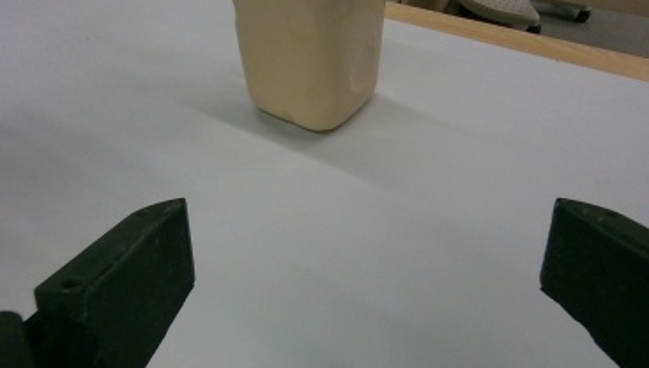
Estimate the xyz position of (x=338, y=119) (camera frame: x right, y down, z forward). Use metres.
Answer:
(0.010, -0.045, 0.268)

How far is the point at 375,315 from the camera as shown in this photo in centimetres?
18.1

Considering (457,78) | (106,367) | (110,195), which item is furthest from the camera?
(457,78)

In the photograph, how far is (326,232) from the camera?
21.7 cm

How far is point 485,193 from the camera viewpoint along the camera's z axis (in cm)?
23.5

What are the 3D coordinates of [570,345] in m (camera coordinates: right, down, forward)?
(0.111, 0.073, 0.169)

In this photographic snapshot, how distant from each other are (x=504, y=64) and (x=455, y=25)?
0.12 m

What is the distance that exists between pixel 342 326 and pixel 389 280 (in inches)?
1.37

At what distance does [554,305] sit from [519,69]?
229 mm

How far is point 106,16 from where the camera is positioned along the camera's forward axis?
43.3 cm

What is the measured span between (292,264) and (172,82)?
21.7 cm

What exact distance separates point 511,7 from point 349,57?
1.72 m

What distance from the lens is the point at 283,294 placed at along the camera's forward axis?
0.19 m

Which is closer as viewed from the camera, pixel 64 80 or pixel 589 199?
pixel 589 199

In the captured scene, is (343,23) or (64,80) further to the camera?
(64,80)

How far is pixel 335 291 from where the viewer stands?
0.628 feet

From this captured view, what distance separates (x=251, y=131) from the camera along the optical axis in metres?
0.28

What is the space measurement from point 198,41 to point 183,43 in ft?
0.05

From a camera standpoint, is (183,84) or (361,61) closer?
(361,61)

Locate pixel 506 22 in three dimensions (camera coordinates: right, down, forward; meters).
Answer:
(0.784, -0.696, 1.638)

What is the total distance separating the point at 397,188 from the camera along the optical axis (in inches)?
9.43

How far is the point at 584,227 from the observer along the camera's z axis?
7.8 centimetres

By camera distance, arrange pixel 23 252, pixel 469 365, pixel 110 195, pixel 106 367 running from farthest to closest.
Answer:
pixel 110 195 > pixel 23 252 > pixel 469 365 > pixel 106 367
